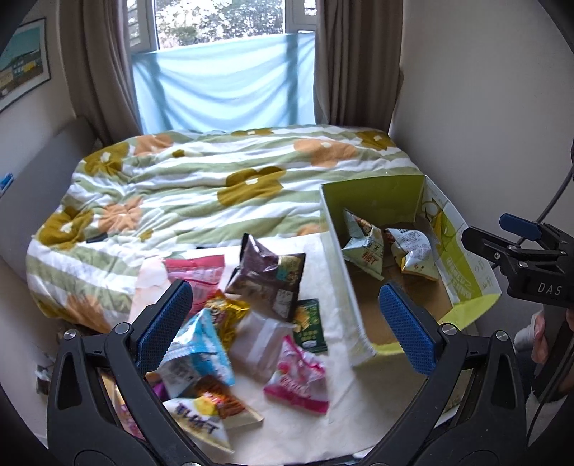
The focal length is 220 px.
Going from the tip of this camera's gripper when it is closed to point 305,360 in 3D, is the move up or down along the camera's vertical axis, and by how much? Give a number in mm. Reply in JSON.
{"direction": "down", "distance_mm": 168}

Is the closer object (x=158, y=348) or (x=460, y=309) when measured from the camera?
(x=158, y=348)

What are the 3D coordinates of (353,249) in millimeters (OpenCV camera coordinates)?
(108, 50, 352)

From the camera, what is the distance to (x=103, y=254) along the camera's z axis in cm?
63.1

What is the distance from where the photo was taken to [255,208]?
2.547ft

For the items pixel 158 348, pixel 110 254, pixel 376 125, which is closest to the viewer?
pixel 158 348

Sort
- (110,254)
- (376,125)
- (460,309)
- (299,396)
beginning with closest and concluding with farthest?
1. (299,396)
2. (460,309)
3. (110,254)
4. (376,125)

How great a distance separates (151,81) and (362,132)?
145.9 cm

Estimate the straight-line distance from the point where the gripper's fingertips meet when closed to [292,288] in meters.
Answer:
0.234

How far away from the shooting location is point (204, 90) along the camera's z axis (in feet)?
4.067

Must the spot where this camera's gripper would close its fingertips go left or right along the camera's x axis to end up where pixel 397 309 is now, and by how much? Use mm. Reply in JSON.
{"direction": "right", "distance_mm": 52}

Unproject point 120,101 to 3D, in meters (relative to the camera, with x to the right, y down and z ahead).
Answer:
(-1.046, -0.736, 0.943)

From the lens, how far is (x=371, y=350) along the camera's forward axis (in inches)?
7.84

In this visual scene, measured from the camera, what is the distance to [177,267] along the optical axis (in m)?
0.343

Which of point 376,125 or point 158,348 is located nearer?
point 158,348

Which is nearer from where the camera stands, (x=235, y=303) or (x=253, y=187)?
(x=235, y=303)

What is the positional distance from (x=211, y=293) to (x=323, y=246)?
0.792 ft

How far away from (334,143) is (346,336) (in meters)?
0.914

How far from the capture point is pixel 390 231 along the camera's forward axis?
38.8 cm

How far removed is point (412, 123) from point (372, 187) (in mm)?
1052

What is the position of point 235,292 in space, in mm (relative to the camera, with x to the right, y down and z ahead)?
(-90, 126, 358)

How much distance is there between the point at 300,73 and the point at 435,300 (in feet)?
4.848

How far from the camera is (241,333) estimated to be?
0.304 metres

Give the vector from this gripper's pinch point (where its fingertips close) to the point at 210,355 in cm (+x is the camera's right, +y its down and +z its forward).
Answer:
(-10.0, 14.4, 10.7)

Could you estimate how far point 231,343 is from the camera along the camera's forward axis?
294 millimetres

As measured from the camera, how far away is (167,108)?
4.141 ft

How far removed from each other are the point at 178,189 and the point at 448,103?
4.439ft
